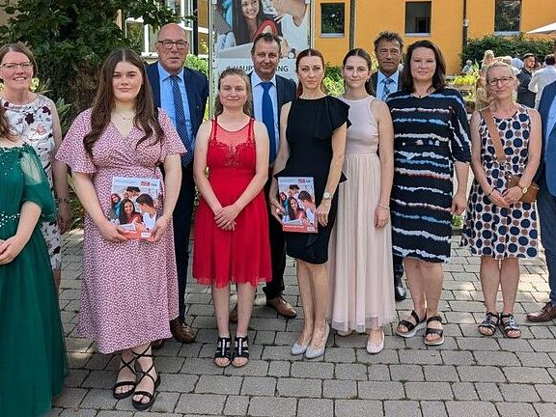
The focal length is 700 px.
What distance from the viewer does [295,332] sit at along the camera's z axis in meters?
4.97

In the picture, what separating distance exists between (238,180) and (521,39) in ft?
114

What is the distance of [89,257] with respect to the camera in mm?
3897

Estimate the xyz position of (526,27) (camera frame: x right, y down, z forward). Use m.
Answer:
(13.10, -9.55, 37.14)

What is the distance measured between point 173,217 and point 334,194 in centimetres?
110

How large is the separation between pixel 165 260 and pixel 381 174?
1.48 m

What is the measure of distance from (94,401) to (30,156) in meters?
1.40

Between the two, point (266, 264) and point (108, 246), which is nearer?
point (108, 246)

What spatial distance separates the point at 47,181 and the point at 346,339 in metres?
2.29

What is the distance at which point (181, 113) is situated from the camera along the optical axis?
467 centimetres

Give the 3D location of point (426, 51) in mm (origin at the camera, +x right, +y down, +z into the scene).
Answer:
(944, -1000, 4472)

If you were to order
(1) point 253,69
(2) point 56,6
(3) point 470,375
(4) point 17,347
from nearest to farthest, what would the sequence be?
(4) point 17,347, (3) point 470,375, (1) point 253,69, (2) point 56,6

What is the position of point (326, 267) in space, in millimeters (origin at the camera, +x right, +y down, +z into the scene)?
(324, 395, 4647)

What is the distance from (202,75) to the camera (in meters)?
4.90

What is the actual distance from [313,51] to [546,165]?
175 cm

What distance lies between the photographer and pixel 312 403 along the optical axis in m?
3.86

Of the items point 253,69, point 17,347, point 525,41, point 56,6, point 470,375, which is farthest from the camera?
point 525,41

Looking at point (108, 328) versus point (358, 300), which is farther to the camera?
point (358, 300)

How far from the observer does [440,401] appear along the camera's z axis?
3.88m

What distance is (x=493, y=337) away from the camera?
487 cm

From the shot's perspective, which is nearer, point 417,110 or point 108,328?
point 108,328

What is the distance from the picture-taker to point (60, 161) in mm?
4046

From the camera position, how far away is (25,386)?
3.43m
